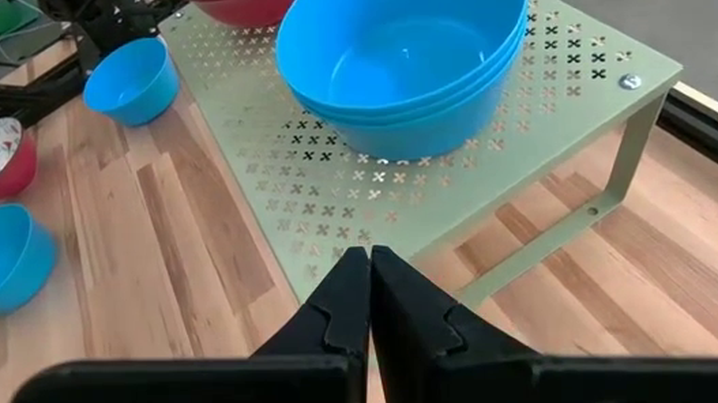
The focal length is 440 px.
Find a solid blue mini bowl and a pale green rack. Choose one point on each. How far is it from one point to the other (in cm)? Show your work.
Solid blue mini bowl: at (378, 52), depth ≈ 25.5 cm
Pale green rack: at (335, 199), depth ≈ 23.6 cm
Difference in the image plane ≈ 8.8 cm
Depth difference = 25.5 - 23.6 = 1.9 cm
Total distance = sqrt(difference in the image plane^2 + depth difference^2) = sqrt(8.8^2 + 1.9^2) = 9.0 cm
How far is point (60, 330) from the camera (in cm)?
42.9
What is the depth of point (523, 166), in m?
0.21
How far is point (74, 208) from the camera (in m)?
0.52
